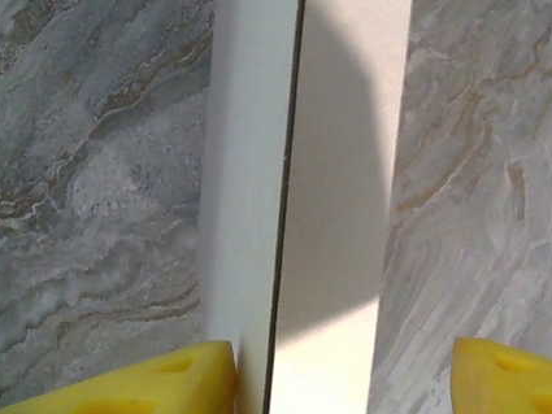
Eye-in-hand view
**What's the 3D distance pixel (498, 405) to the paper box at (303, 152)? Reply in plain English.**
A straight line from pixel (498, 405) to the paper box at (303, 152) would be 0.045 m long.

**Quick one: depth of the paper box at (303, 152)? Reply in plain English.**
The camera depth at the paper box at (303, 152) is 0.077 m.

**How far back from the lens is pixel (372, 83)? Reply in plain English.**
Pixel (372, 83) is at a depth of 0.078 m.

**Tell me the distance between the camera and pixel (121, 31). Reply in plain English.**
From where the picture was taken, pixel (121, 31) is about 0.293 m away.

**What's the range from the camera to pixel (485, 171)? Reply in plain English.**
As far as I can tell, pixel (485, 171) is 0.205 m from the camera.

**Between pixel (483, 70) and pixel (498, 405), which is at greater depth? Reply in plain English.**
In this photo, of pixel (483, 70) and pixel (498, 405), the more distant one is pixel (483, 70).

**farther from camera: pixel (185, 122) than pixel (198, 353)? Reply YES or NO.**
YES

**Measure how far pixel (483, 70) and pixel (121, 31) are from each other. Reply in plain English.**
distance from pixel (483, 70) to pixel (121, 31) is roughly 0.199 m

